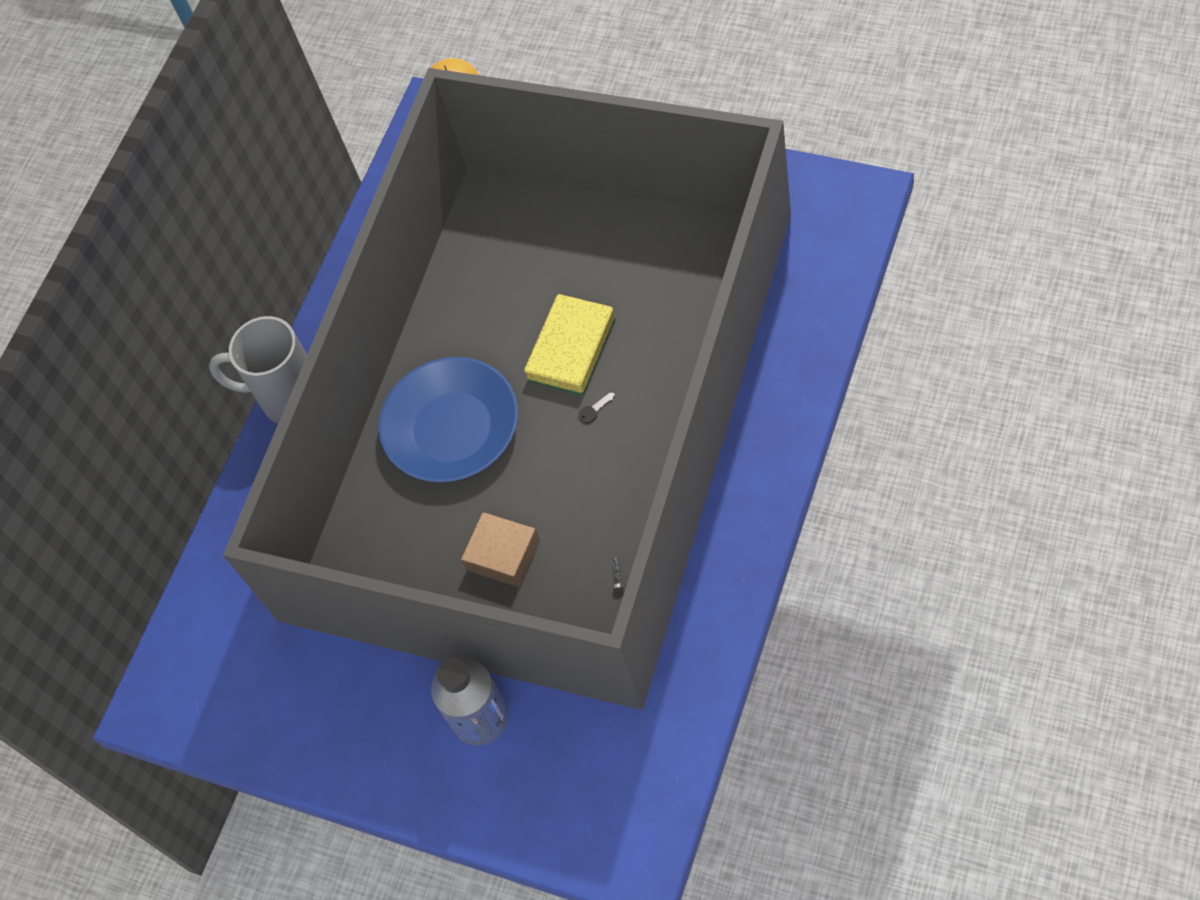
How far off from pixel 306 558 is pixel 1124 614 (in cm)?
122.4

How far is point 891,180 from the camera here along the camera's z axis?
6.421 feet

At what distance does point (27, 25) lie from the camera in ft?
10.793

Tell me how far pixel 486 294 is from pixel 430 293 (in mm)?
65

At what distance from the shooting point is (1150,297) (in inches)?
105.35

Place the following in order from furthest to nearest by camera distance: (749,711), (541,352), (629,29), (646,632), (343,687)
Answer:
(629,29)
(749,711)
(541,352)
(343,687)
(646,632)

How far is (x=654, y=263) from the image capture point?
6.392 feet

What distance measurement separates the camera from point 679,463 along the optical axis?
1.650m

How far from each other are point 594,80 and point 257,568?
158.9 cm

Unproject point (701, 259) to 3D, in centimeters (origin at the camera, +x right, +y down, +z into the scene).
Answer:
(11.3, -21.3, 194.2)

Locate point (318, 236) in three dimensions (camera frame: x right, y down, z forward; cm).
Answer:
(-37.9, -28.8, 234.3)

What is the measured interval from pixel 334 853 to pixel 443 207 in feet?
3.223

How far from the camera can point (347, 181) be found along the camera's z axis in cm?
238.6

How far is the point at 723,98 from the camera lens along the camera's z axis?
9.749 feet

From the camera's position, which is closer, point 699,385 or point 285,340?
point 699,385

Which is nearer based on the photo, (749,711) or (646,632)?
(646,632)

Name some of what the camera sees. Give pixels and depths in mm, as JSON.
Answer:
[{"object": "mug", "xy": [263, 355], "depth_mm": 1910}, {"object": "plate", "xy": [448, 419], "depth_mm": 1889}]

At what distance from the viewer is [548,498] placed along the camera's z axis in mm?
1831
